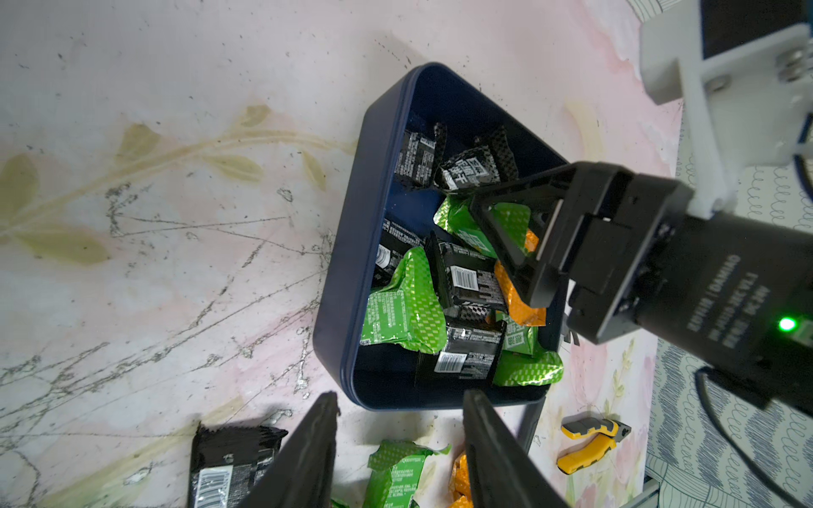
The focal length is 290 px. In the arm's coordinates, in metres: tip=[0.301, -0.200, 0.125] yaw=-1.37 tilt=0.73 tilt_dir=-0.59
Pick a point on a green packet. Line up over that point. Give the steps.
Green packet: at (405, 320)
Where the gripper would land: (337, 355)
Offset right in the picture ≈ 0.052 m
Offset up in the picture ≈ 0.008 m
Picture right, in the arm's axes = (cos(yaw), sin(yaw)) = (cos(-1.37), sin(-1.37)) = (0.199, -0.980)
Picture up, in the arm's axes = (-sin(yaw), cos(yaw)) = (0.980, 0.199)
Move = offset right × picture right + offset up × picture up = 0.052 × (0.199, -0.980) + 0.008 × (0.980, 0.199) = (0.018, -0.049) m
New position = tip + move = (0.301, -0.200) + (0.018, -0.049) = (0.319, -0.249) m
Distance to move = √(0.018² + (-0.049)²) = 0.052 m
Lined up before the move (within 0.02 m)? 0.052 ≥ 0.02, so no
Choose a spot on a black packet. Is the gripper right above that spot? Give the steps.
Black packet: at (233, 452)
Where the gripper would land: (337, 355)
Offset right in the picture ≈ -0.044 m
Offset up in the picture ≈ -0.052 m
Picture right, in the arm's axes = (cos(yaw), sin(yaw)) = (cos(-1.37), sin(-1.37)) = (0.199, -0.980)
Picture up, in the arm's axes = (-sin(yaw), cos(yaw)) = (0.980, 0.199)
Move = offset right × picture right + offset up × picture up = -0.044 × (0.199, -0.980) + (-0.052) × (0.980, 0.199) = (-0.060, 0.033) m
New position = tip + move = (0.301, -0.200) + (-0.060, 0.033) = (0.241, -0.167) m
Distance to move = √((-0.060)² + 0.033²) = 0.068 m
Lined up (within 0.02 m)? 0.068 ≥ 0.02, so no
